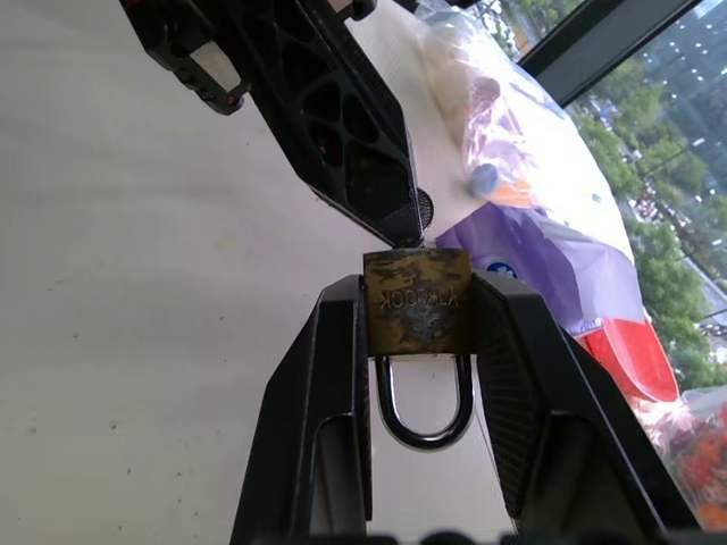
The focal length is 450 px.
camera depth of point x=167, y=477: 0.16 m
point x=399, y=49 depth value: 0.52 m
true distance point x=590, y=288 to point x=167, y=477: 0.25 m
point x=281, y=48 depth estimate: 0.10 m
